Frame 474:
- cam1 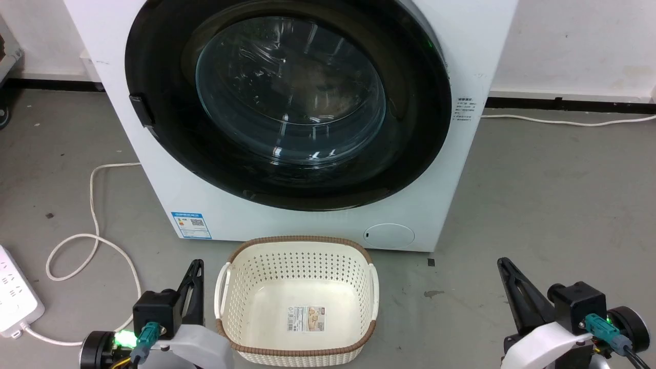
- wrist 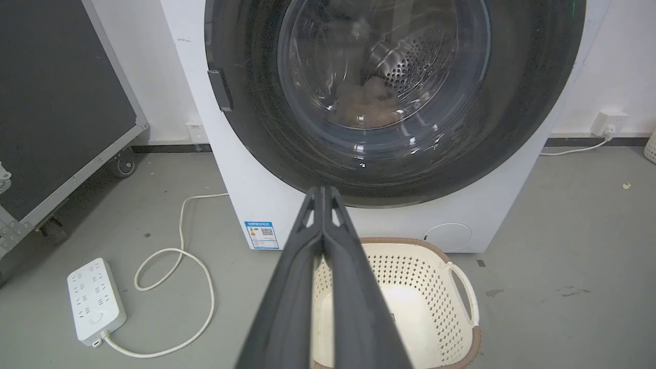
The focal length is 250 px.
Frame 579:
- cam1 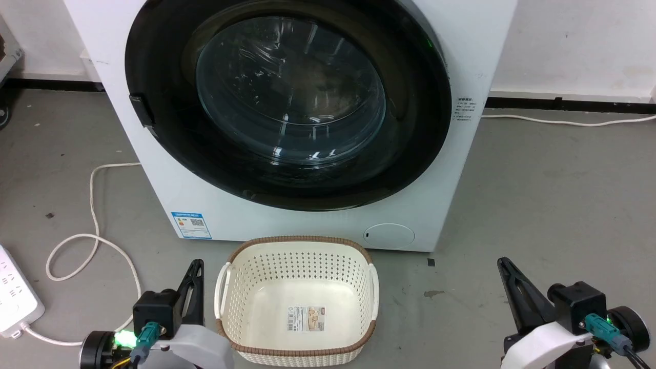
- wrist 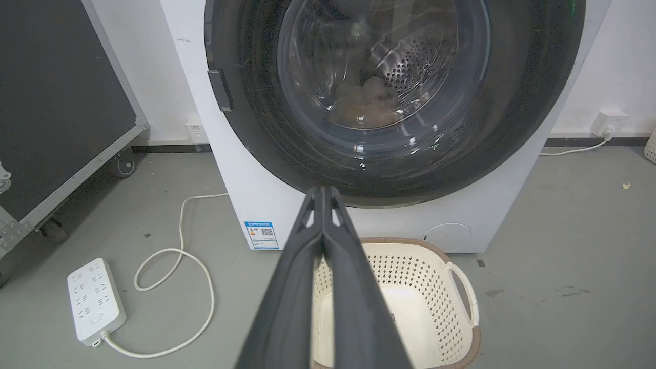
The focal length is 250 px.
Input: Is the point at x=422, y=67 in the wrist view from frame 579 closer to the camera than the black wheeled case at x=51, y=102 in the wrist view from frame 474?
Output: Yes
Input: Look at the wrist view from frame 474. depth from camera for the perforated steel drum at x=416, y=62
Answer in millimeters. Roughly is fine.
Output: Approximately 386 millimetres
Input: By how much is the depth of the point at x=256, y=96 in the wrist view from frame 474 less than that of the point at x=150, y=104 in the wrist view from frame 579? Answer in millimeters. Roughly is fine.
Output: 645 millimetres
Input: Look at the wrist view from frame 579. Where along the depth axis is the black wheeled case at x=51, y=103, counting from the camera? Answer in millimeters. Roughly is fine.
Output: Approximately 702 millimetres
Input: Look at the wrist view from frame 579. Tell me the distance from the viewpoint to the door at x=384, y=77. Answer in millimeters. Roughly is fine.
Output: Approximately 407 millimetres
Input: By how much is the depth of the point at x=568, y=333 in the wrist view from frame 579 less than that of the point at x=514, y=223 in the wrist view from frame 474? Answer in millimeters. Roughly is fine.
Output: 237 millimetres
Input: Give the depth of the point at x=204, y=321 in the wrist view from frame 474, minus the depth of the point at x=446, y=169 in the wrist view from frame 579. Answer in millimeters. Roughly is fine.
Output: 151 millimetres
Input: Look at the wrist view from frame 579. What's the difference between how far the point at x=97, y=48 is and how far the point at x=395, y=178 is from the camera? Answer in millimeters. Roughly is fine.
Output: Approximately 403 millimetres
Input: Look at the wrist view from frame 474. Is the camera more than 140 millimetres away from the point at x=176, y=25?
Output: Yes
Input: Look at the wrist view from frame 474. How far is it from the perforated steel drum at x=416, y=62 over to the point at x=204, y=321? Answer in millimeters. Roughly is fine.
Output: Approximately 683 millimetres
